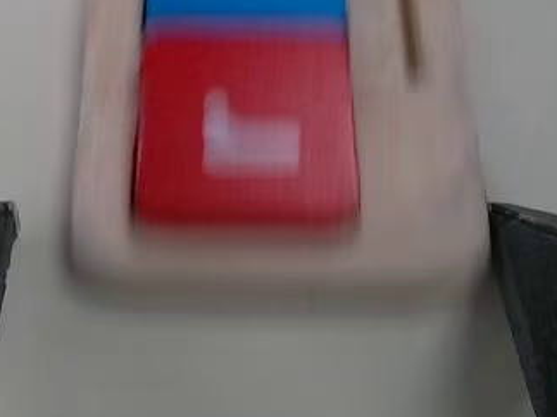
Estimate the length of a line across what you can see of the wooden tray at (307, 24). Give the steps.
Actual span ~ 6.0 cm
Endpoints: (85, 24), (459, 24)
Span in the image = 459 - 85 = 374 px
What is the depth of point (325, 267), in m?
0.093
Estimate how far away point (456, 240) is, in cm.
9.5
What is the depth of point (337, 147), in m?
0.096
